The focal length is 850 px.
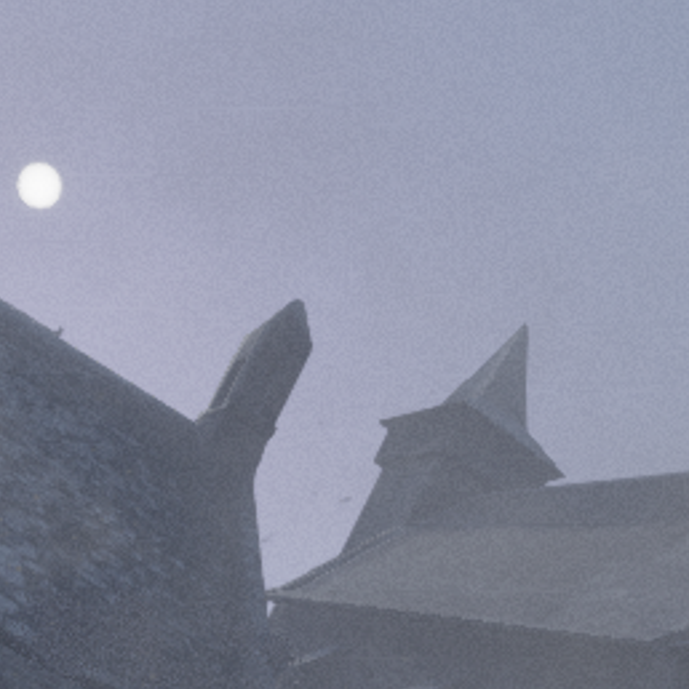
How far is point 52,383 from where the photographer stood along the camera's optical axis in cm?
1699

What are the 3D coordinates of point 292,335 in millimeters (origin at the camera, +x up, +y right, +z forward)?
(124, -1341, 20959)

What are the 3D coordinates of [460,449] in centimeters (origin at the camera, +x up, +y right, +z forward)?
(-347, 342, 2806)

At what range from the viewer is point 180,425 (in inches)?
762

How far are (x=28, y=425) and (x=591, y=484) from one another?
15.4 metres

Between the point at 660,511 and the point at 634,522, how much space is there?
58 centimetres

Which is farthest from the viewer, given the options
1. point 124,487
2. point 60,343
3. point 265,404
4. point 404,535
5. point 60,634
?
point 404,535

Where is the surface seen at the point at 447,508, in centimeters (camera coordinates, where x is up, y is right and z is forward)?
(-532, 308, 2788)

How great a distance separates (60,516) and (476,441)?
56.3ft

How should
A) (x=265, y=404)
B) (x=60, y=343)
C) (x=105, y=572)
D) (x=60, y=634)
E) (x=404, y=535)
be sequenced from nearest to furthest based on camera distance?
1. (x=60, y=634)
2. (x=105, y=572)
3. (x=60, y=343)
4. (x=265, y=404)
5. (x=404, y=535)

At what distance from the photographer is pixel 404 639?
62.1 feet

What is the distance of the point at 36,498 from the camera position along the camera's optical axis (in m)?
13.6

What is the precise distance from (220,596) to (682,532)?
30.3 feet

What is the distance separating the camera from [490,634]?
55.7 ft

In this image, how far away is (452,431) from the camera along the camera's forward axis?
92.1ft

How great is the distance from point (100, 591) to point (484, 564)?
10.6 m

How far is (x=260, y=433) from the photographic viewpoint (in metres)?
19.9

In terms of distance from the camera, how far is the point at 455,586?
65.3 feet

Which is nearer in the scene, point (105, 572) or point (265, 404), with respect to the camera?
point (105, 572)

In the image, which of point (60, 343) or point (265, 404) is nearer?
point (60, 343)

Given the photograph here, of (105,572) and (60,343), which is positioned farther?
(60,343)

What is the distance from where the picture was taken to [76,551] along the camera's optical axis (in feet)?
43.4

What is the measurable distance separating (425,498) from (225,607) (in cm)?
1343
